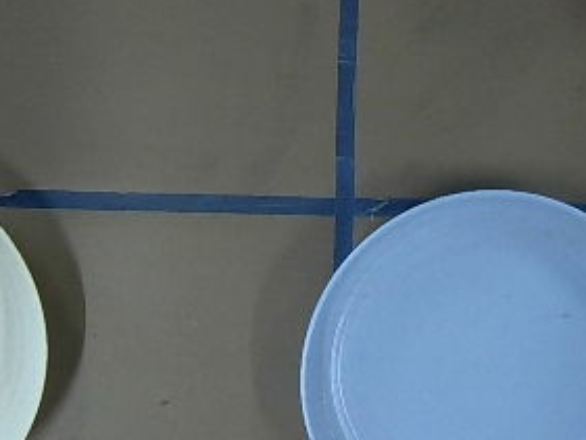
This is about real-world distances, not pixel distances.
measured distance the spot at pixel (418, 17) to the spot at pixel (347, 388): 20.5 cm.
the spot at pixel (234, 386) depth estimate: 53.8 cm.
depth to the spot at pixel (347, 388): 53.3 cm.
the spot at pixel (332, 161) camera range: 52.4 cm.
